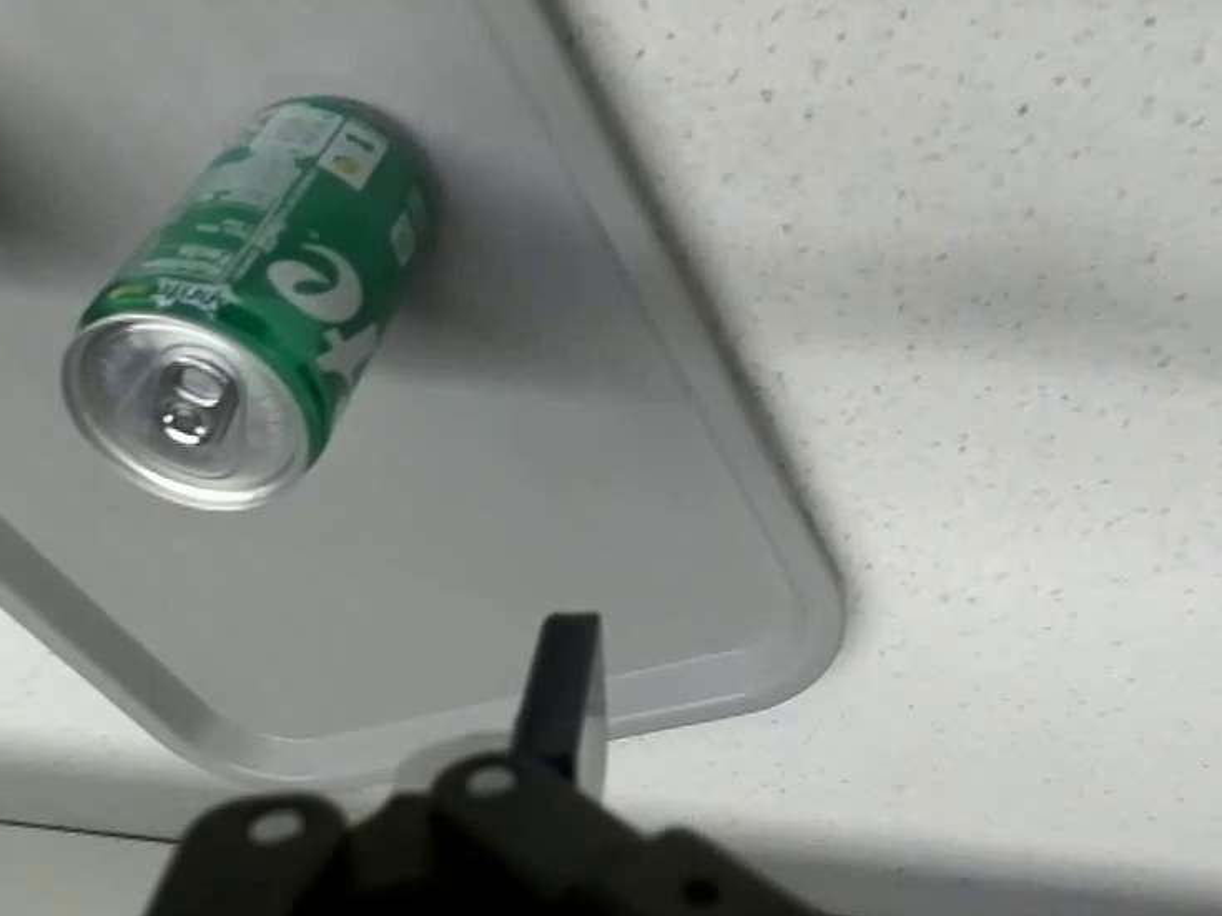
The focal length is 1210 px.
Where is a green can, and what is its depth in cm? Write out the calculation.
Location: (236, 318)
Edge pixels: (166, 219), (358, 383)
Apparent span = √((358 − 166)² + (383 − 219)²) = 253 px
Physical span ≈ 5.4 cm
Depth = focal length × physical span / apparent span = 1210 × 5.4 / 253 = 25.8 cm
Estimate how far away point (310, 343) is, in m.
0.264
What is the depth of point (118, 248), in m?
0.361
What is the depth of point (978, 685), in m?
0.460
